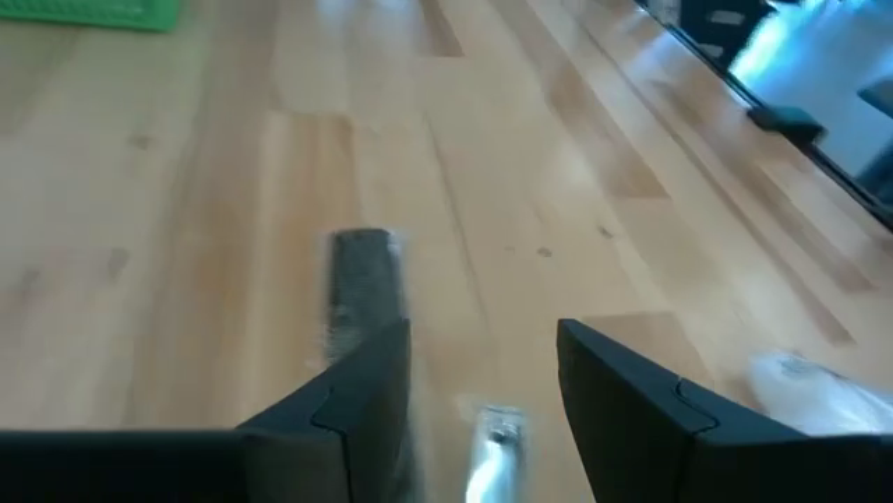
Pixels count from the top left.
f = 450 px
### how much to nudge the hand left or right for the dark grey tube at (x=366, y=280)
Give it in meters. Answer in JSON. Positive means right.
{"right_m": -0.044}

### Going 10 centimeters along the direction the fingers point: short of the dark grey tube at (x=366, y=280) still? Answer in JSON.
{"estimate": false}

